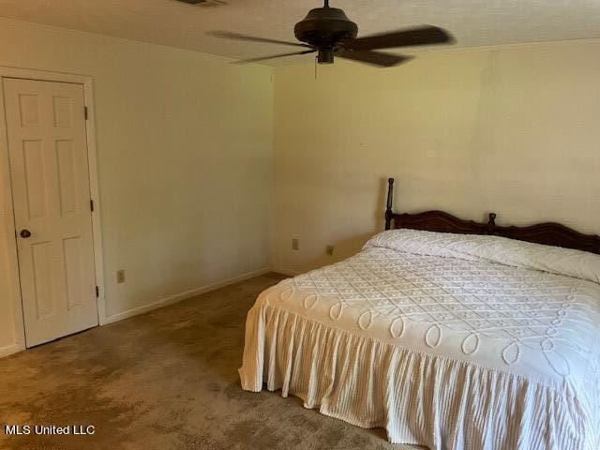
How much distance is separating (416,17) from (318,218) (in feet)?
8.55

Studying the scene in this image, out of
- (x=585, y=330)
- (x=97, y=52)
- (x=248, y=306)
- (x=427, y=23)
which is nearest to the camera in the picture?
(x=585, y=330)

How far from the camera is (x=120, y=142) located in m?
4.01

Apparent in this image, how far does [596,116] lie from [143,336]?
155 inches

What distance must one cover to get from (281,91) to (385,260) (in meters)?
2.53

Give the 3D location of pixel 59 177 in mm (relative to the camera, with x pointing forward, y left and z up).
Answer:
(3621, 1858, 366)

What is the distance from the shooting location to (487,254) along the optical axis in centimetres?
367

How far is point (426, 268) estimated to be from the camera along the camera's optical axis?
3.55 metres

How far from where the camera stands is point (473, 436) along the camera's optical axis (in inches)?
89.3

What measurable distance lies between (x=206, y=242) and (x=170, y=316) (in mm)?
921

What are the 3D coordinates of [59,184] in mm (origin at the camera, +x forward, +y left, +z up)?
(3627, 1861, 316)

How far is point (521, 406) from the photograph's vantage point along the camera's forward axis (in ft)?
6.94

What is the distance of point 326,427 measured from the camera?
263 cm

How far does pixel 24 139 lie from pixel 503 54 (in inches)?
149

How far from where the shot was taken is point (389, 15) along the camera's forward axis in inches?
117

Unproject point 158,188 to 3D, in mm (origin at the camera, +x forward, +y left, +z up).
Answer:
(4375, 1317, 337)

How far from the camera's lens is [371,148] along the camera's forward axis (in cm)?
471

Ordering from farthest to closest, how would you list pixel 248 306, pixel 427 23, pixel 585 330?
1. pixel 248 306
2. pixel 427 23
3. pixel 585 330

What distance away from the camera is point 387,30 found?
3.38m

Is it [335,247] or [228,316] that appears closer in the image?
[228,316]

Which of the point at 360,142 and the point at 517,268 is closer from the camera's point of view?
the point at 517,268

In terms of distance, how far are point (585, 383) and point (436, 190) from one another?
2494 mm

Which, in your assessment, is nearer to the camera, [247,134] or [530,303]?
[530,303]
